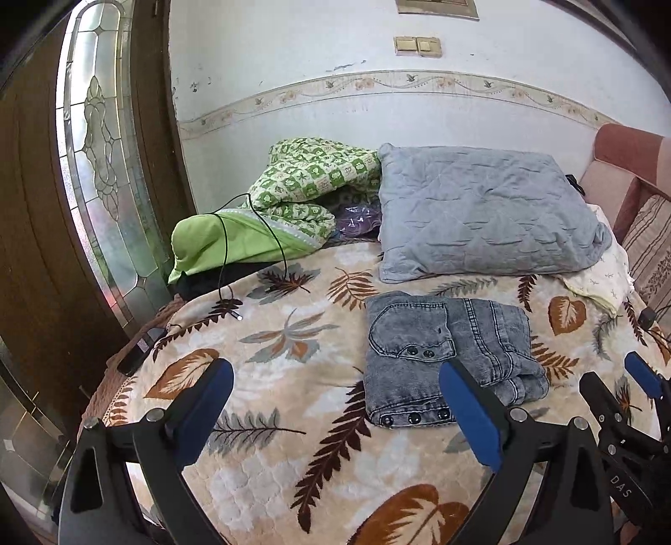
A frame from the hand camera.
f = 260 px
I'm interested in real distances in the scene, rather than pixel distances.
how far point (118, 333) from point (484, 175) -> 1.233 meters.
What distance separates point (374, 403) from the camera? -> 0.309 meters.
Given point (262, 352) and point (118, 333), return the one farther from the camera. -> Point (118, 333).
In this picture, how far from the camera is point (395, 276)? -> 0.577 meters.
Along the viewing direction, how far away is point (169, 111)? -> 0.752 meters.
